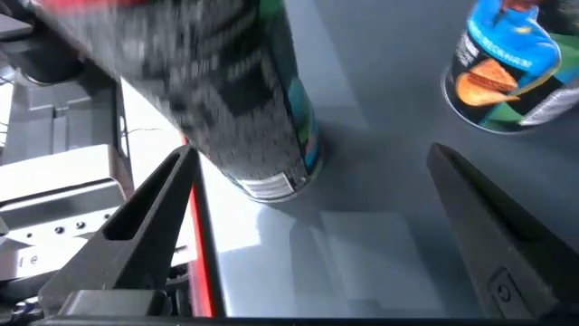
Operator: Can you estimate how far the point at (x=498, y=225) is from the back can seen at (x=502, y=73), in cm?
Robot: ~10 cm
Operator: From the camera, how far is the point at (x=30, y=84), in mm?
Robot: That's 415 mm.
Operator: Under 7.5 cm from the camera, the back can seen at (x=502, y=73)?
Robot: no
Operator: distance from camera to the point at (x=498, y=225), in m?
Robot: The depth is 0.08 m.
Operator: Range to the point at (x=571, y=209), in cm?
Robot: Depth: 16 cm.
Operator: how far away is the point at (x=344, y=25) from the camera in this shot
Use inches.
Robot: Around 9 in.
